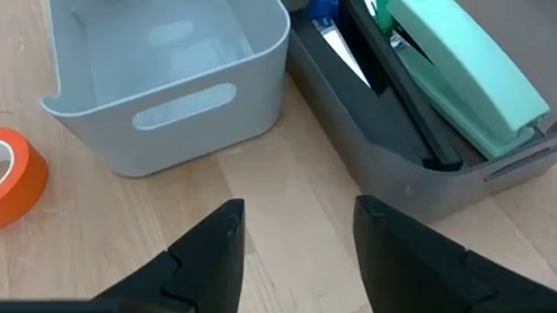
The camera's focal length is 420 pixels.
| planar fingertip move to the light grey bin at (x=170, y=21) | Left: 8cm, up: 3cm |
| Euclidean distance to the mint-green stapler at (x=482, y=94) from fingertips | 18cm |
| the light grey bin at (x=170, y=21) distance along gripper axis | 27cm |
